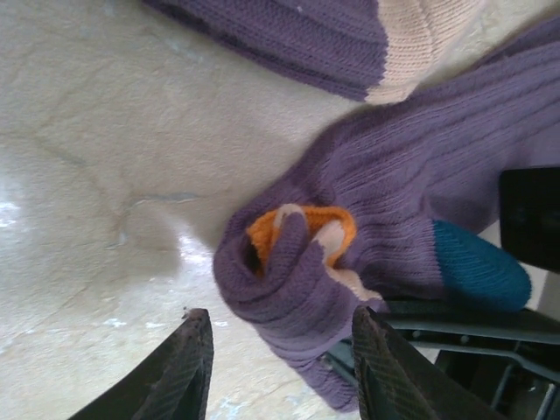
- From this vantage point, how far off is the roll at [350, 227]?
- 11.0 centimeters
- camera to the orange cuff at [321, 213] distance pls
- 10.9 centimeters
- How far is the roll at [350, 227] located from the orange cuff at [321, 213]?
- 1.1 centimeters
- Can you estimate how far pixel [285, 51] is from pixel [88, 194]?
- 6.4 centimeters
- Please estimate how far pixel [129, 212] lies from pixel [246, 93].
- 4.8 centimeters
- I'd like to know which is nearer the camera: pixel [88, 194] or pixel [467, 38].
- pixel [88, 194]
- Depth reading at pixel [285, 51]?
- 8.2 centimeters
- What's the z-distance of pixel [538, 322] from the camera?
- 11.2 centimeters
